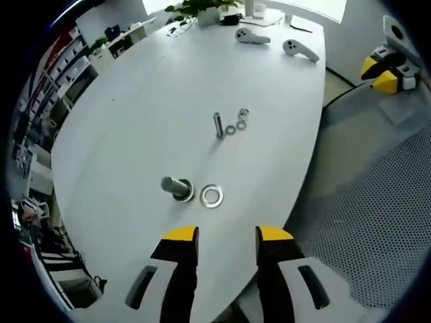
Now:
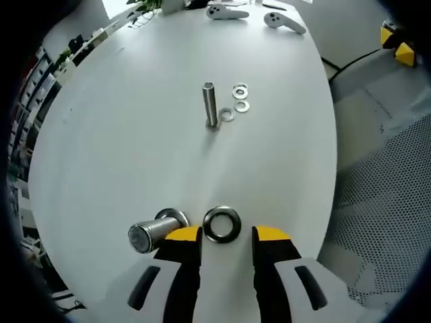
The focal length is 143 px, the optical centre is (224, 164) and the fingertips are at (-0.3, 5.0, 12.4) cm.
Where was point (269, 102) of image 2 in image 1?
[263, 124]
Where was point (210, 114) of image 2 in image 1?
[218, 129]
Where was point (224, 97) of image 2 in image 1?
[230, 118]
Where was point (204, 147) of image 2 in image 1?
[210, 151]
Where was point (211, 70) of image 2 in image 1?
[227, 94]
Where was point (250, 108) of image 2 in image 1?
[249, 127]
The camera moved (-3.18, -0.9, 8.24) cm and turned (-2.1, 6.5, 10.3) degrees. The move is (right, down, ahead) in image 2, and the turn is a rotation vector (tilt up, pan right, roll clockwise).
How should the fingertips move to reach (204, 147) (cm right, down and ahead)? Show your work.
Same point in image 1: (210, 151)
Lens distortion: too large to triangulate
Depth by eye: about 15.5 cm
Right of the camera = (x - centre x) * depth / focal length = (204 - 224) * 15.5 / 143 = -2.2 cm
Down from the camera = (y - centre y) * depth / focal length = (147 - 164) * 15.5 / 143 = -1.8 cm
From the fingertips = (right, down, depth) - fingertips = (-2.2, -1.8, 15.5) - (-0.3, 5.0, 12.4) = (-1.9, -6.8, 3.1) cm
Would closing now pinch that exact spot? no
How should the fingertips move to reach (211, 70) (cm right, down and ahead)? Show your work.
Same point in image 1: (227, 94)
Lens distortion: too large to triangulate
Depth by eye: about 19.0 cm
Right of the camera: about -2.1 cm
Down from the camera: about -14.7 cm
From the fingertips = (right, down, depth) - fingertips = (-2.1, -14.7, 19.0) - (-0.3, 5.0, 12.4) = (-1.8, -19.7, 6.6) cm
Would closing now pinch that exact spot? no
